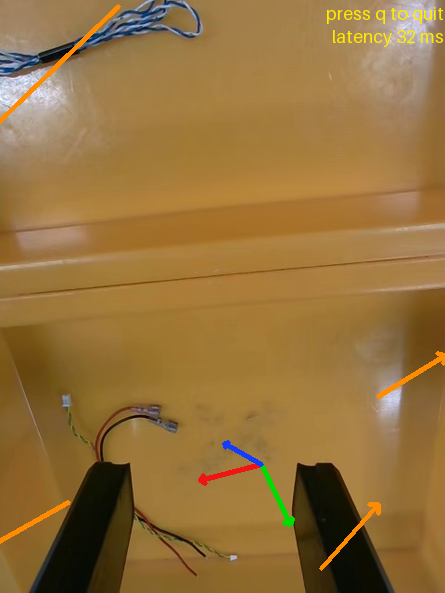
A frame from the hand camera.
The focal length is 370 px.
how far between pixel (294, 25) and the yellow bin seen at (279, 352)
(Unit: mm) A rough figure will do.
185 millimeters
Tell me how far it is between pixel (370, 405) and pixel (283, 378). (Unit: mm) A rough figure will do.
69 millimeters
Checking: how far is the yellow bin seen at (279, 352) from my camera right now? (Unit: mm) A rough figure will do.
246 millimeters
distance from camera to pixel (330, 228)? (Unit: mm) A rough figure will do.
159 millimeters
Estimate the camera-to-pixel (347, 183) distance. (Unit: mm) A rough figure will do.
207 millimeters
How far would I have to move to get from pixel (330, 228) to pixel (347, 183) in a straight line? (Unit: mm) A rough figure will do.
64 millimeters
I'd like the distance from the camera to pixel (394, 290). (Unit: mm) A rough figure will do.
161 millimeters
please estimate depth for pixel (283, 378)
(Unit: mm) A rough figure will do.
254 millimeters
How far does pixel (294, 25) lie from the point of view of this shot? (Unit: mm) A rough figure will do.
179 millimeters
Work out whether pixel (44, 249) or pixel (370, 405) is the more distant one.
Pixel (370, 405)
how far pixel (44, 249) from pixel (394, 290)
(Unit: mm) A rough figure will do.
164 millimeters
